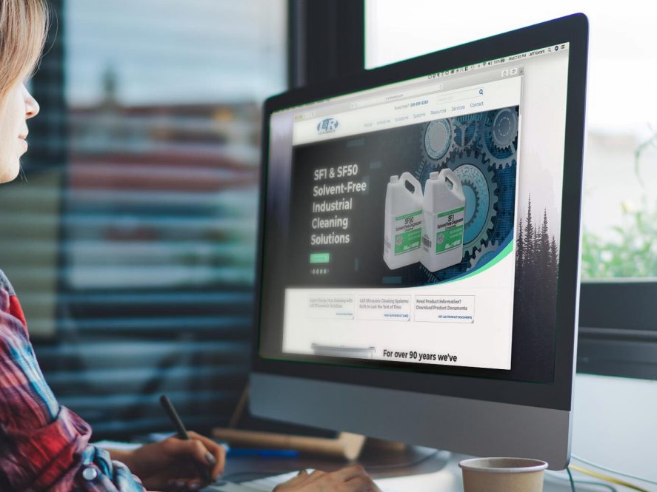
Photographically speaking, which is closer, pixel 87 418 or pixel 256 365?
pixel 256 365

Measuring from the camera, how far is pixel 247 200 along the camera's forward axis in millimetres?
1719

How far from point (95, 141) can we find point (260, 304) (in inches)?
27.0

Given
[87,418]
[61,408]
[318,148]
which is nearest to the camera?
[61,408]

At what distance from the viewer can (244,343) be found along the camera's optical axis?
1.70 metres

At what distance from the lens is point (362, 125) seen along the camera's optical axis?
101 centimetres

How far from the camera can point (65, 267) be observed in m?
1.57

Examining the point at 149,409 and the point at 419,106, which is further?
the point at 149,409

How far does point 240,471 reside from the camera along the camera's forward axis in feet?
3.61

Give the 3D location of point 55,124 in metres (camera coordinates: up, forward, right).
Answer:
(0.26, 1.57, -0.60)

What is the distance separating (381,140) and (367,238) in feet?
0.44

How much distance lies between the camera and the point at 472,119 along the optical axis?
86 cm

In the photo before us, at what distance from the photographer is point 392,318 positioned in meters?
0.92

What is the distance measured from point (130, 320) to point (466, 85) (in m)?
1.01

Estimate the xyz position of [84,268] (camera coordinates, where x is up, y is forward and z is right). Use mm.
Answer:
(-50, 1579, -535)

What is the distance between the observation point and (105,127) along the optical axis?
1.61 metres

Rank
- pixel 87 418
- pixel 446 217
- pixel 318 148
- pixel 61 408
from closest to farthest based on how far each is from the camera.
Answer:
pixel 61 408
pixel 446 217
pixel 318 148
pixel 87 418

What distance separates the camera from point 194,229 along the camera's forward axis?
1667 millimetres

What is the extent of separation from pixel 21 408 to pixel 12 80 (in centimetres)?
37

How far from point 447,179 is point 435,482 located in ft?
1.46

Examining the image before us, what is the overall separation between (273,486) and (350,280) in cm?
29

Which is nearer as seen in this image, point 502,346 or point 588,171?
point 502,346

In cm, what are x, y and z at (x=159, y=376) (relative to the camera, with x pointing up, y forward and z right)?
(-30, 162, -38)
